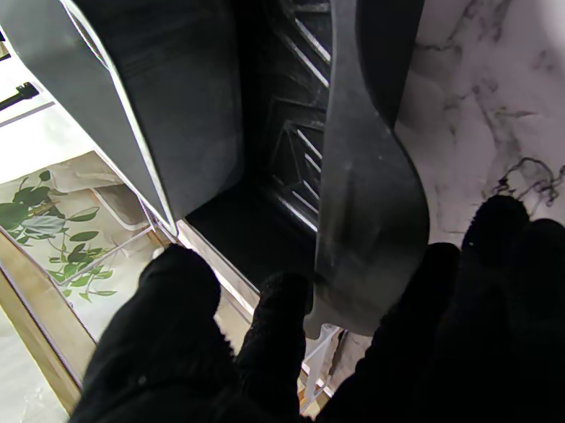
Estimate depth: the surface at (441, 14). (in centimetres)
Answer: 12.0 cm.
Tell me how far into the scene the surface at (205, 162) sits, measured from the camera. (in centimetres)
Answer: 24.7 cm.
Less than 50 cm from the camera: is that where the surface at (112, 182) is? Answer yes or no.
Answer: No.
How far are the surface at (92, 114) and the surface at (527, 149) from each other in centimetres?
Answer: 30.7 cm.
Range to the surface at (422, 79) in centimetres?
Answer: 13.8 cm.
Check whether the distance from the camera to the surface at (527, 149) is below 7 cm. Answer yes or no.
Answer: No.
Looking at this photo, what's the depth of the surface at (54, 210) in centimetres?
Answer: 101.5 cm.
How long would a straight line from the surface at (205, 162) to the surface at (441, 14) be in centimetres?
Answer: 16.3 cm.
